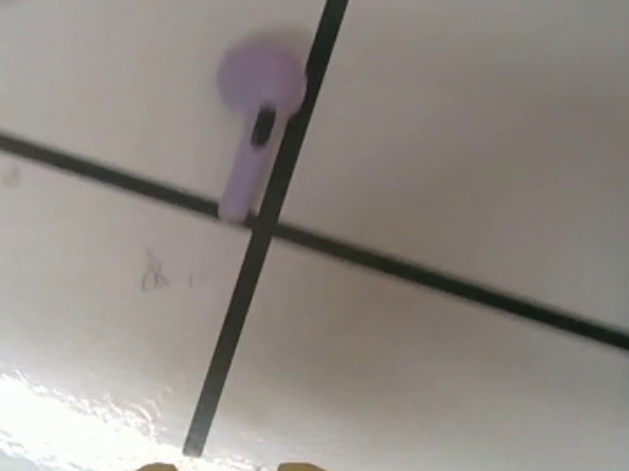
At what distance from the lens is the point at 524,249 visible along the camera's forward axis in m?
0.137

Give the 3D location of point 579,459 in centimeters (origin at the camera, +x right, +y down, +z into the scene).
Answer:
(5.1, 4.4, 14.1)

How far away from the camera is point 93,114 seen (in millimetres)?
132

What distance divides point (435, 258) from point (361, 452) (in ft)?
0.136

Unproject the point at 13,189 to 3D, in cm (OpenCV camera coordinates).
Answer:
(-6.1, -0.9, 13.3)

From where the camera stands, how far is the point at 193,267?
13.6 cm

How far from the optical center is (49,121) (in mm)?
132

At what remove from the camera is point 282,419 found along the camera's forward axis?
139 mm

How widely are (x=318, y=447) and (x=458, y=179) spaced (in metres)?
0.059

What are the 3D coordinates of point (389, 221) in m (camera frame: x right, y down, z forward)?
(0.014, -0.003, 0.136)

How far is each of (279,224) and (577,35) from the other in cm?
6.4

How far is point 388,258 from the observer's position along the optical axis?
0.137 metres

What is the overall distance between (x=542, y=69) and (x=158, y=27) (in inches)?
2.83

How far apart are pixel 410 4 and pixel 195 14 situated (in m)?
0.040

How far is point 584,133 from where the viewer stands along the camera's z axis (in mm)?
135

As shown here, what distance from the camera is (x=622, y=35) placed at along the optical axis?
0.134 metres

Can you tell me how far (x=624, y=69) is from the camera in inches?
5.30
